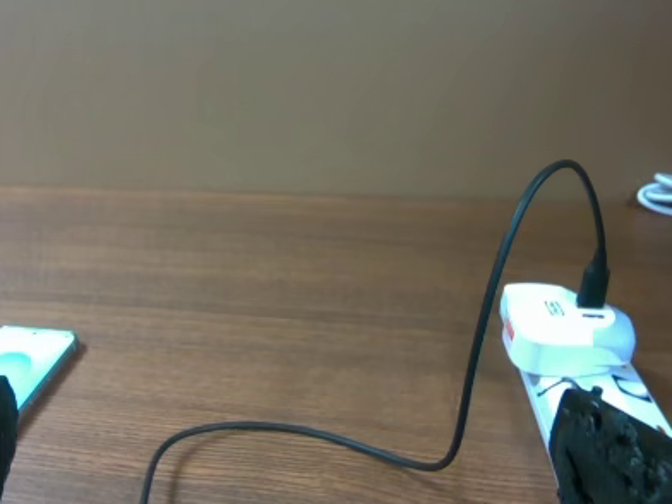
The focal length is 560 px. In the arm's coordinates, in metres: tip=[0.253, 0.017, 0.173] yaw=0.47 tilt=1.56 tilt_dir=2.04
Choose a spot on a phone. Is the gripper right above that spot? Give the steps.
Phone: pixel (23, 354)
Going straight down, the gripper lands: below the picture
Gap right in the picture ≈ -0.185 m
Gap up in the picture ≈ 0.230 m
Picture right, in the arm's axes = (cos(yaw), sin(yaw)) = (cos(0.47), sin(0.47)) = (0.892, 0.453)
Picture up, in the arm's axes = (-sin(yaw), cos(yaw)) = (-0.453, 0.892)
Move = gap right × picture right + gap up × picture up = -0.185 × (0.892, 0.453) + 0.230 × (-0.453, 0.892) = (-0.269, 0.121) m
Target = tip + move = (0.253, 0.017) + (-0.269, 0.121) = (-0.016, 0.138) m
Distance to move = √((-0.269)² + 0.121²) = 0.295 m
Lined up (within 0.02 m)? 0.295 ≥ 0.02, so no
